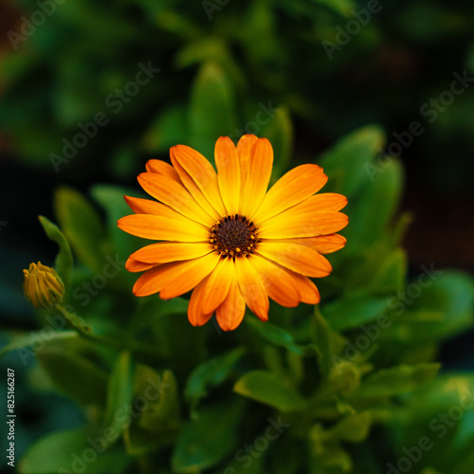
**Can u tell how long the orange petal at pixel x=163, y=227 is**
around 0.024 metres

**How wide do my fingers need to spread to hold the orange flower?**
I'd put it at 0.059 metres.

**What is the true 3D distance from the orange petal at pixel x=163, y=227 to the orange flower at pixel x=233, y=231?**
Around 0.021 metres.

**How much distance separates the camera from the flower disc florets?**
Roughly 0.254 metres.

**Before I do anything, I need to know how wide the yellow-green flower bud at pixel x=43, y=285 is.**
Around 0.010 metres across.

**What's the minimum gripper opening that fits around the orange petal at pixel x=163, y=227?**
About 0.006 metres.

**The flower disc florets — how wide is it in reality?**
I'd estimate 0.013 metres.

